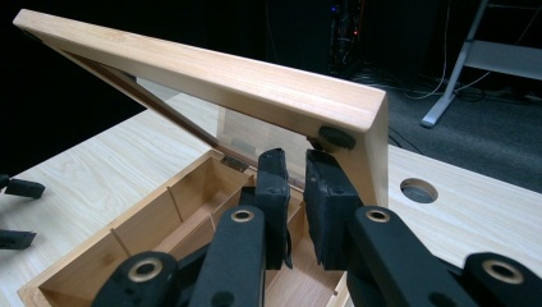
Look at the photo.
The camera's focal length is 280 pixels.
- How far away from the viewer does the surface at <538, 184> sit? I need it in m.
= 1.254
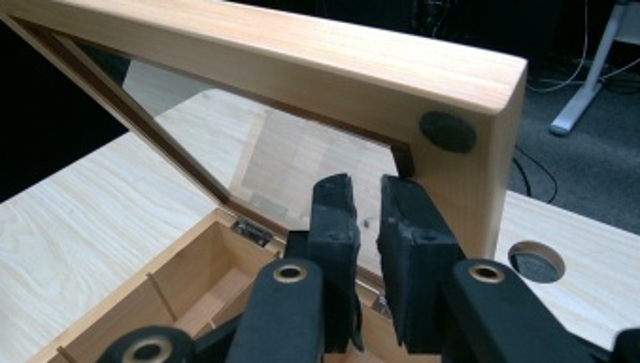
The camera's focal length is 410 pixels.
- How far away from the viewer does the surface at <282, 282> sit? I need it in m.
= 0.068
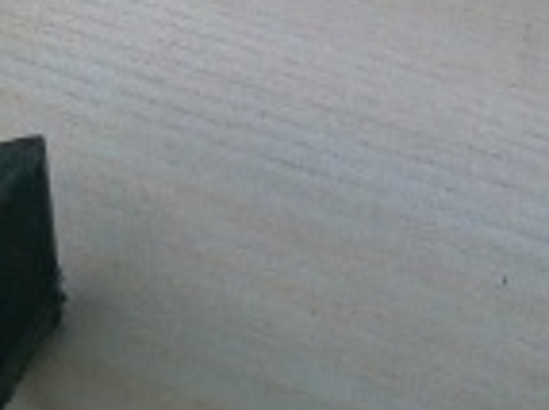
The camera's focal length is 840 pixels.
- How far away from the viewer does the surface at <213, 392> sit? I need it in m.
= 0.101
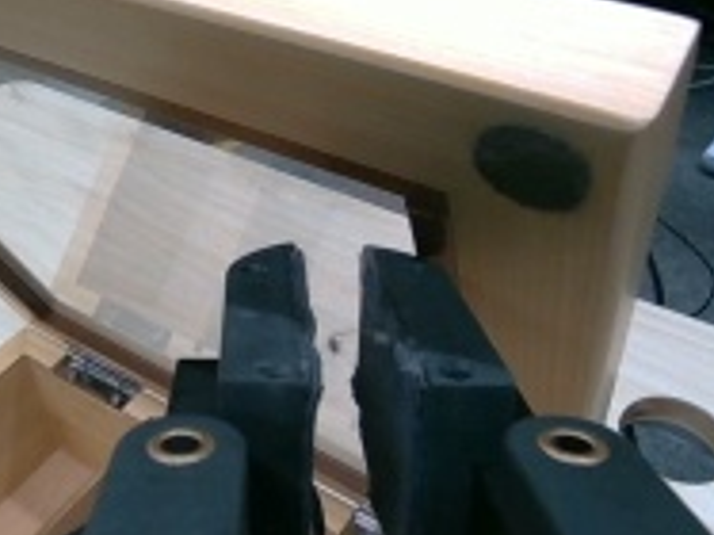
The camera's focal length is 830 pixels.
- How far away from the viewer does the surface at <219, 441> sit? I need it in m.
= 0.070
